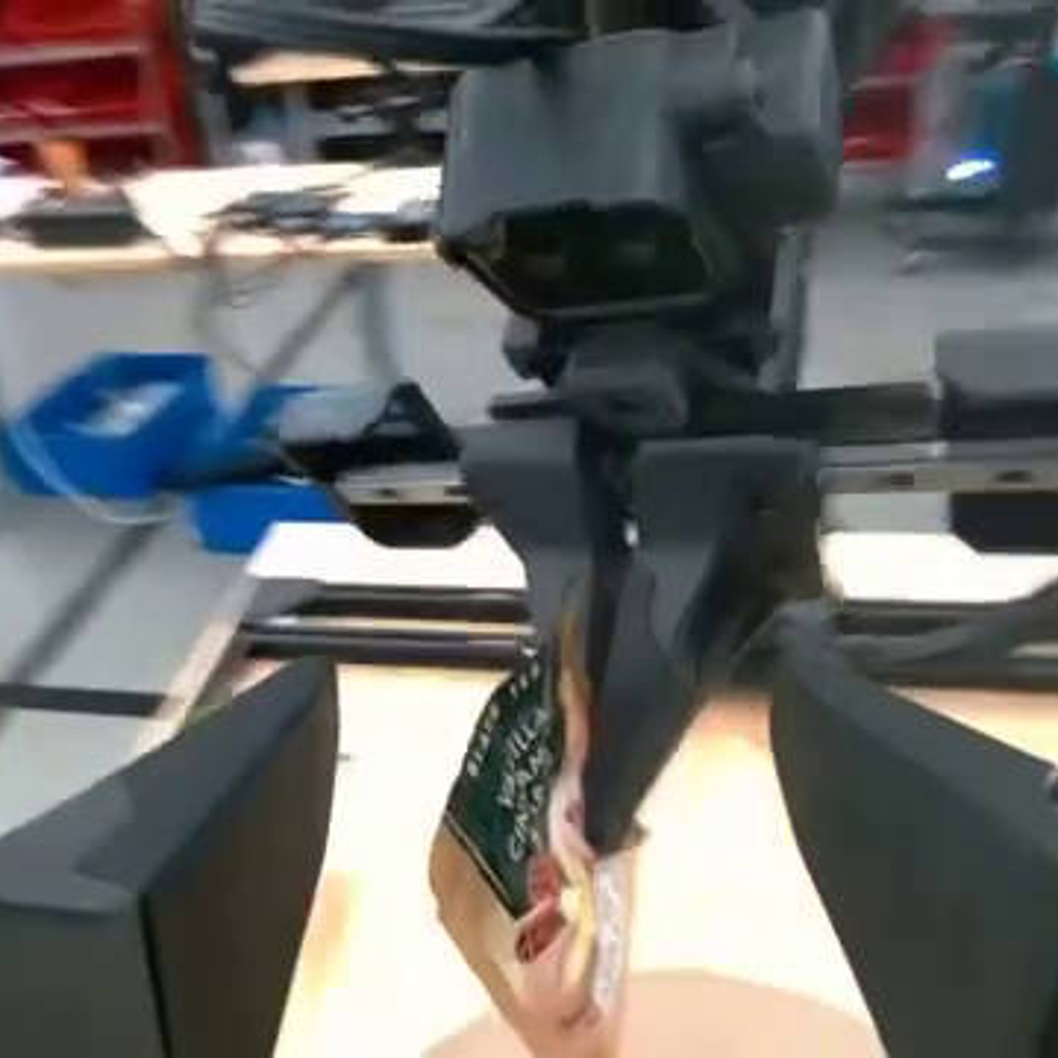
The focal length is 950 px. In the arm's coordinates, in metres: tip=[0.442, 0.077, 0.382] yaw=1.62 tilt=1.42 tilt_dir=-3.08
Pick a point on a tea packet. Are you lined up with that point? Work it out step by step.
Tea packet: at (527, 841)
Where the gripper would land, going straight down: below the image
Offset right in the image: about -0.006 m
Offset up in the image: about 0.032 m
Image right, in the arm's axes = (cos(yaw), sin(yaw)) = (cos(1.62), sin(1.62)) = (-0.049, 0.999)
Image up, in the arm's axes = (-sin(yaw), cos(yaw)) = (-0.999, -0.049)
Move = offset right * image right + offset up * image up = -0.006 * (-0.049, 0.999) + 0.032 * (-0.999, -0.049) = (-0.032, -0.008) m
Target = tip + move = (0.442, 0.077) + (-0.032, -0.008) = (0.410, 0.069) m
Length of the move = sqrt((-0.032)^2 + (-0.008)^2) = 0.033 m
Lined up (within 0.02 m)? 0.033 >= 0.02, so no
